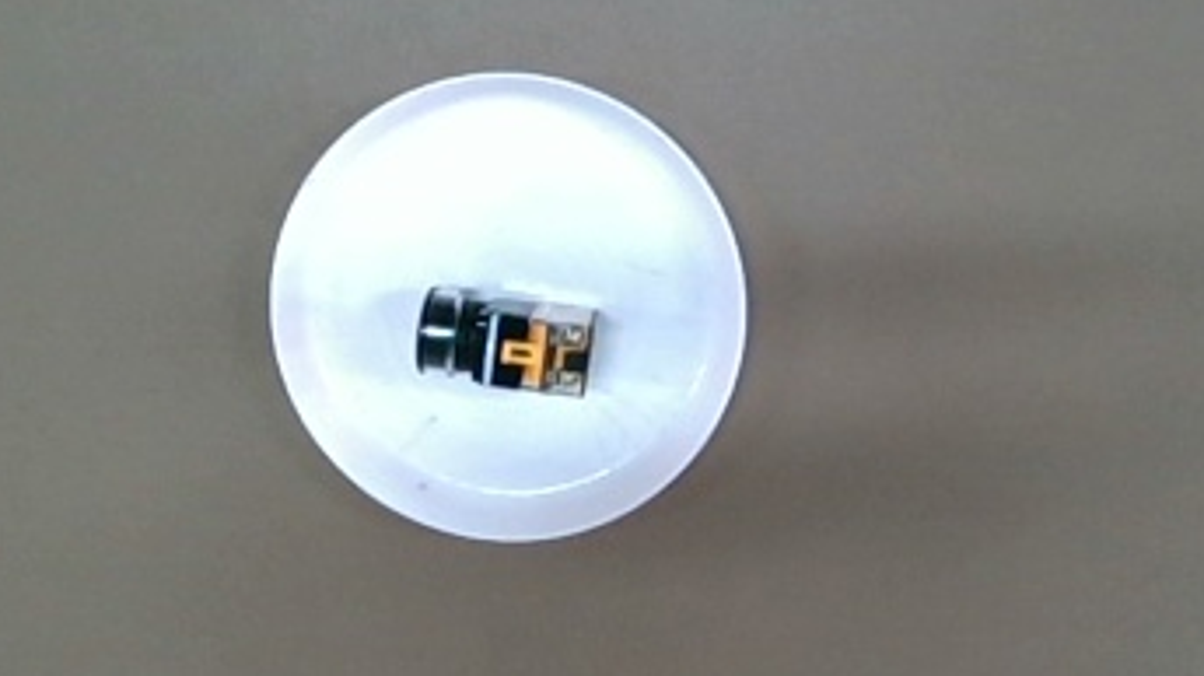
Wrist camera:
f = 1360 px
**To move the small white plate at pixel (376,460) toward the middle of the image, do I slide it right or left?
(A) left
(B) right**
B

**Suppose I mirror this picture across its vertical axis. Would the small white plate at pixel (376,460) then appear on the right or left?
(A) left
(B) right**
B

